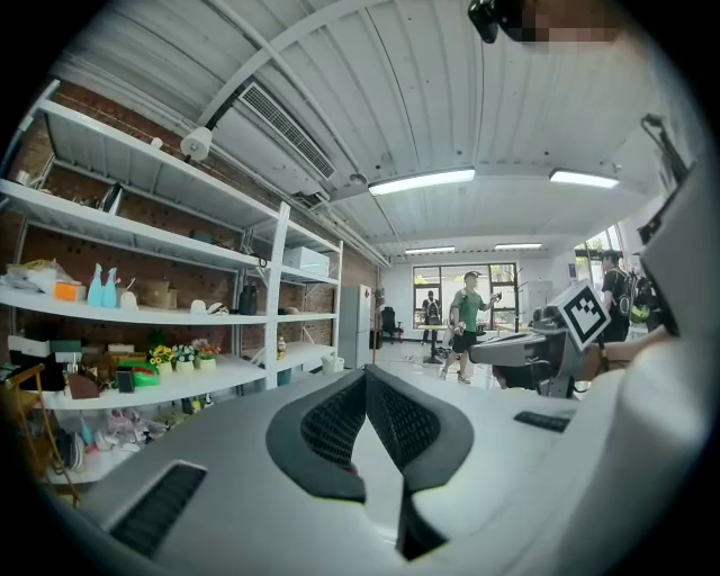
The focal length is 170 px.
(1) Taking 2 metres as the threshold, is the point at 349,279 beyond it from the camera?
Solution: Yes
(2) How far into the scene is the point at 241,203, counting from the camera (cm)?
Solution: 106.4 centimetres, roughly.
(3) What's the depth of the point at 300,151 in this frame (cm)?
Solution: It's 135.7 centimetres away.
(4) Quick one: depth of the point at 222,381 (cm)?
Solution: 83.2 centimetres or so.
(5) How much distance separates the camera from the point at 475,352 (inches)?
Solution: 8.1 inches from the camera.
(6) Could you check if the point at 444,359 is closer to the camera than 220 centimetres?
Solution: No
